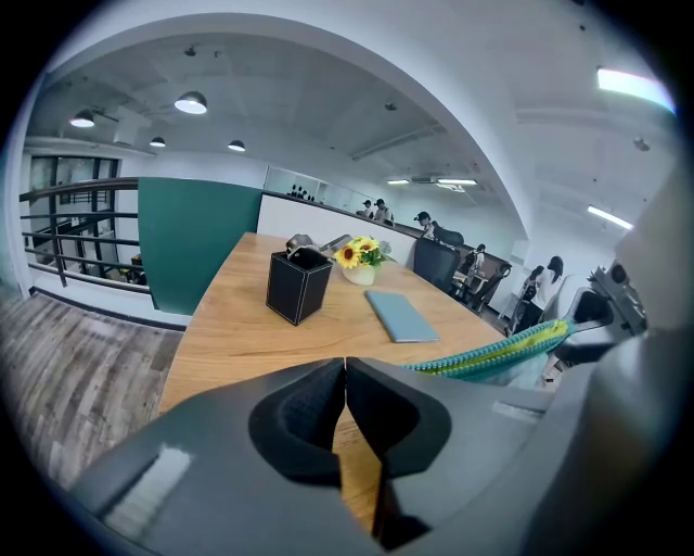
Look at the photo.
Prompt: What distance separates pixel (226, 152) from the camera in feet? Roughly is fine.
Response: 11 feet

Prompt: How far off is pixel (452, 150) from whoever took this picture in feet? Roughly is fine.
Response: 9 feet

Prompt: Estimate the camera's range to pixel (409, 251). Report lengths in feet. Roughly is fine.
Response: 4 feet

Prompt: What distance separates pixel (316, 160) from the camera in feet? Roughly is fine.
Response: 15 feet

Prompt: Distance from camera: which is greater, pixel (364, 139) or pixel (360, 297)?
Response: Pixel (364, 139)

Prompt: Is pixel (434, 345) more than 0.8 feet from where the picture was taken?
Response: Yes

